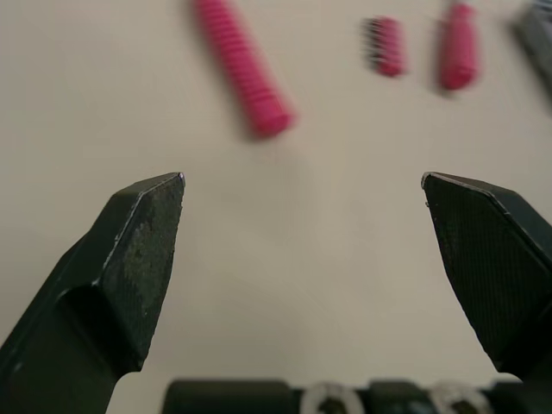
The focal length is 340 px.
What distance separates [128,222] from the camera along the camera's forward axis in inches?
2.47

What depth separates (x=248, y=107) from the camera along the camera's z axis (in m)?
0.171

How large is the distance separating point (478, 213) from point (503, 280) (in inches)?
0.59

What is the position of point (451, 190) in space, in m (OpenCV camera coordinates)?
(0.044, -0.004, 0.083)

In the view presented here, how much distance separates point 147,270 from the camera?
0.069 metres

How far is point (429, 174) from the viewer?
0.313ft

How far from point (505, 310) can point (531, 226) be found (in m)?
0.017

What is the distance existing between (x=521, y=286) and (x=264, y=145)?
0.420 feet

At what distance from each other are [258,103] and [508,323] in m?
0.139

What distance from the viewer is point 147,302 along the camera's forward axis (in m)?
0.069

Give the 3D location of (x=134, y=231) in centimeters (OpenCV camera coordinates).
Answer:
(-2.7, 0.5, 6.5)

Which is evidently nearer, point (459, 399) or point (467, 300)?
point (459, 399)

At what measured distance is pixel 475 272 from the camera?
0.072m

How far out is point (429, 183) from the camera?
9.6 cm

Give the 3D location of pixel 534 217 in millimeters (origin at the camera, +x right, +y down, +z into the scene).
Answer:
(50, 2, 64)

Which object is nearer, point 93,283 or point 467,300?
point 93,283

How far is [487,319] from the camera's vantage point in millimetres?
68

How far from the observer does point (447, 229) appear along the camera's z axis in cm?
8.5

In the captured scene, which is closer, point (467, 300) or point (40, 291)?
point (40, 291)

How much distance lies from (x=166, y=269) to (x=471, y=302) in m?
0.070
